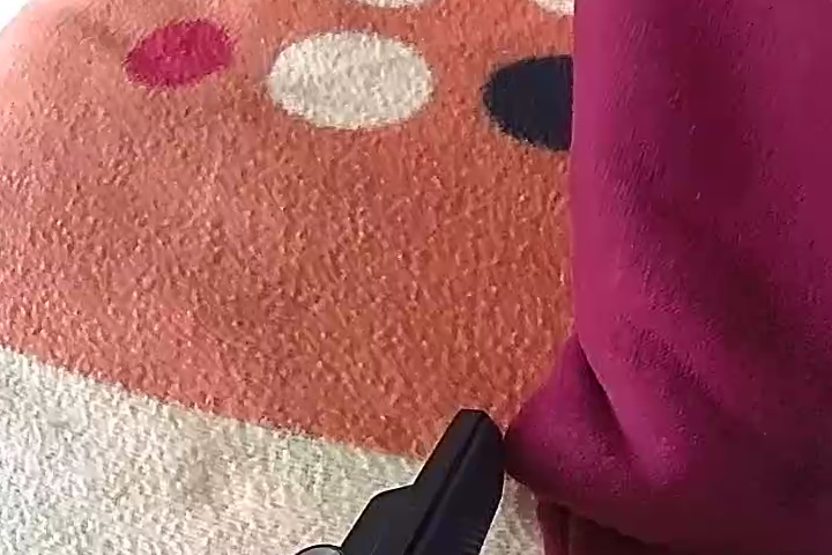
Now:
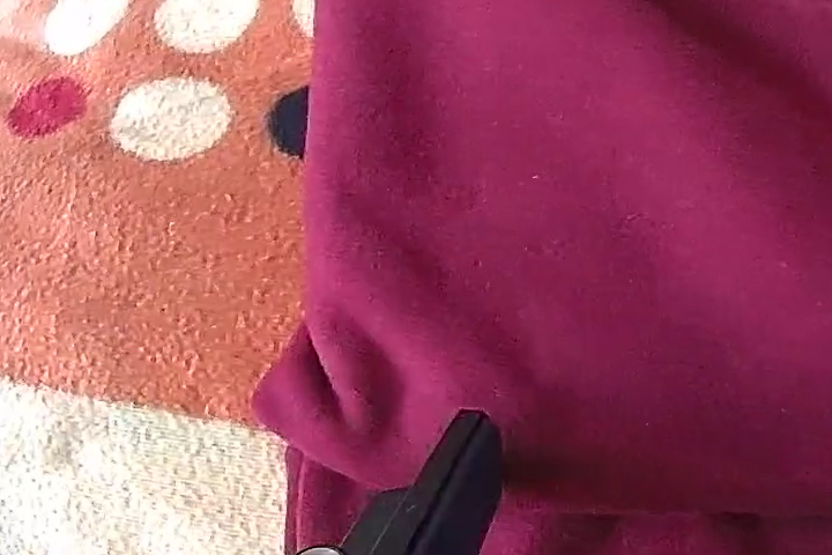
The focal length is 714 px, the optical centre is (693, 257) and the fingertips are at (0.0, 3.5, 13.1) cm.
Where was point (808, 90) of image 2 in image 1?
out of view
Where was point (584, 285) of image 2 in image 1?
out of view
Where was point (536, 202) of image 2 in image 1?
out of view
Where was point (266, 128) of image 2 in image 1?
[482, 103]
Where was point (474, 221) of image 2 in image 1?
[801, 237]
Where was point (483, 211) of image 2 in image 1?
[810, 226]
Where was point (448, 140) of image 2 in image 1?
[767, 140]
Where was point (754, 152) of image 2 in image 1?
out of view
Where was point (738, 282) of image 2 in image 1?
out of view
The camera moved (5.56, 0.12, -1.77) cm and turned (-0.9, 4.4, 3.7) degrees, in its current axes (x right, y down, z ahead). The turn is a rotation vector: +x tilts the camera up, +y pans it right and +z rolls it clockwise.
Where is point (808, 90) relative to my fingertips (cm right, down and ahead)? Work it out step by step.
Same point in image 1: out of view, so can't triangulate
Estimated depth ≈ 16.6 cm
Right of the camera = (x - centre x) · depth / focal length = (808 - 693) · 16.6 / 714 = 2.7 cm
Down from the camera = (y - centre y) · depth / focal length = (90 - 257) · 16.6 / 714 = -3.9 cm
Offset = (right, down, depth) - fingertips = (2.7, -3.9, 16.6) - (0.0, 3.5, 13.1) = (2.7, -7.4, 3.5) cm
Between the fingers? no
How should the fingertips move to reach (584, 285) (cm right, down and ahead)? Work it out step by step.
Same point in image 1: out of view, so can't triangulate
Estimated depth ≈ 14.4 cm
Right of the camera = (x - centre x) · depth / focal length = (584 - 693) · 14.4 / 714 = -2.2 cm
Down from the camera = (y - centre y) · depth / focal length = (285 - 257) · 14.4 / 714 = 0.6 cm
Offset = (right, down, depth) - fingertips = (-2.2, 0.6, 14.4) - (0.0, 3.5, 13.1) = (-2.2, -2.9, 1.3) cm
Between the fingers? no
